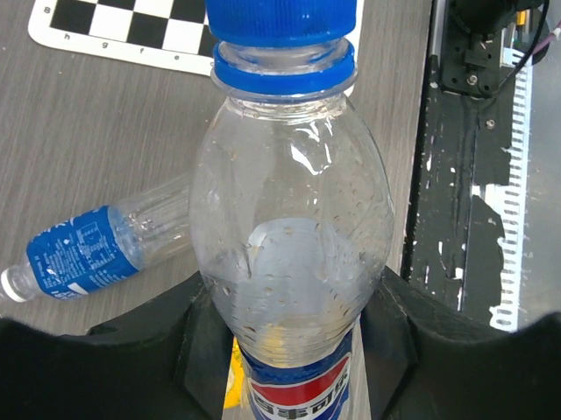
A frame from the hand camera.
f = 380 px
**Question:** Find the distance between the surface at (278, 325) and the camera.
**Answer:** ~96 mm.

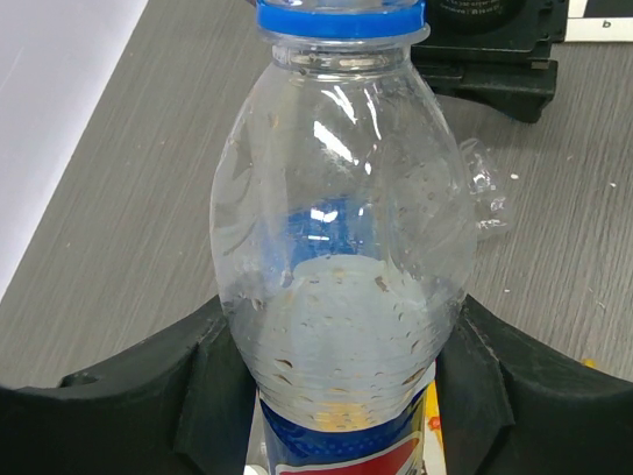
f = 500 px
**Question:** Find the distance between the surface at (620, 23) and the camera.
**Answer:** ~332 mm.

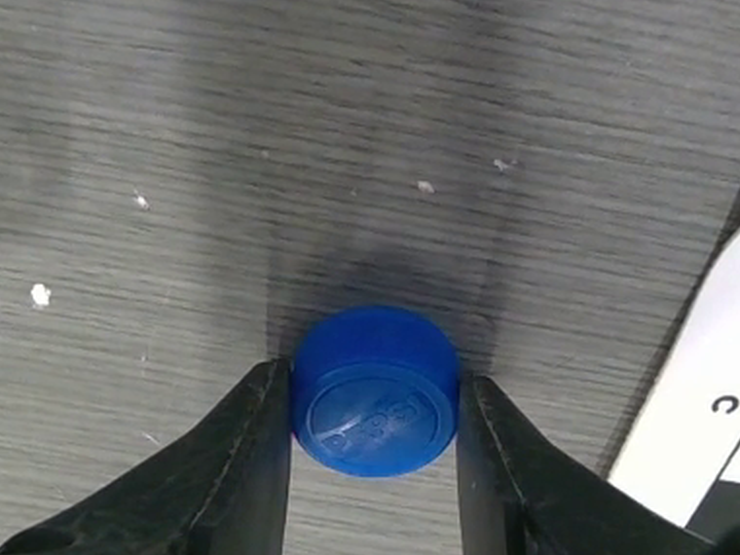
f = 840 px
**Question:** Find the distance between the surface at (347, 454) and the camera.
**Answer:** ~144 mm.

